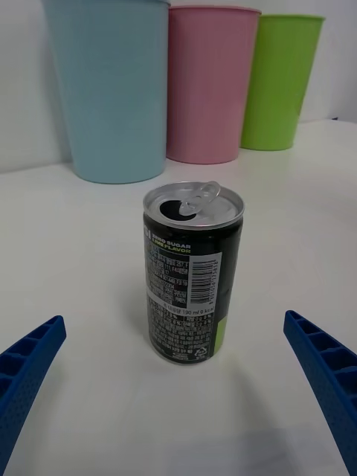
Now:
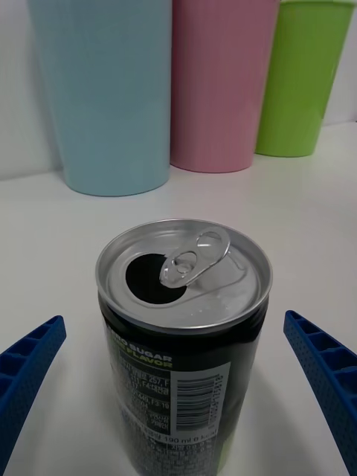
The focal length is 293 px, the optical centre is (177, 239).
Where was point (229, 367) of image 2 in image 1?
[221, 255]
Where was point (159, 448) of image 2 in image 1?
[178, 321]
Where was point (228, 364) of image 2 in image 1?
[221, 253]
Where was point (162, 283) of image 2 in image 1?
[180, 214]
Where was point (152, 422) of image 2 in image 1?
[175, 300]
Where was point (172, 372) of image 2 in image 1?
[190, 257]
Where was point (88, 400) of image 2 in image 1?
[120, 319]
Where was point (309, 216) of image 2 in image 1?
[284, 198]
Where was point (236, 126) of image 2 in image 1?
[224, 123]
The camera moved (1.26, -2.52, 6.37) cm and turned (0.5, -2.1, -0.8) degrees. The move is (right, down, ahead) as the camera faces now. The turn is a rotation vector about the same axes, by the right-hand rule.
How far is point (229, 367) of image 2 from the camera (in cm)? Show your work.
In image 1: (221, 255)
Lens distortion: small
Without the rotation = (221, 255) rotated by (-0.5, 2.1, 0.8) degrees = (232, 258)
Shift in y = 258 - 367 = -109 px
Pixels from centre = 258 - 239 = 19 px
Depth = (focal length * move down - pixels from centre * move ahead) / shift = (293 * (-2.52) - 19 * 6.37) / (-109) = (-738.36 - 121.03) / (-109) = -859.39 / (-109) = 7.9 cm
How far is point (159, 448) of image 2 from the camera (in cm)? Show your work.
In image 1: (178, 321)
Lens distortion: small
Without the rotation = (178, 321) rotated by (-0.5, 2.1, 0.8) degrees = (188, 324)
Shift in y = 324 - 448 = -124 px
Pixels from centre = 324 - 239 = 85 px
Depth = (focal length * move down - pixels from centre * move ahead) / shift = (293 * (-2.52) - 85 * 6.37) / (-124) = (-738.36 - 541.45) / (-124) = -1279.81 / (-124) = 10.3 cm
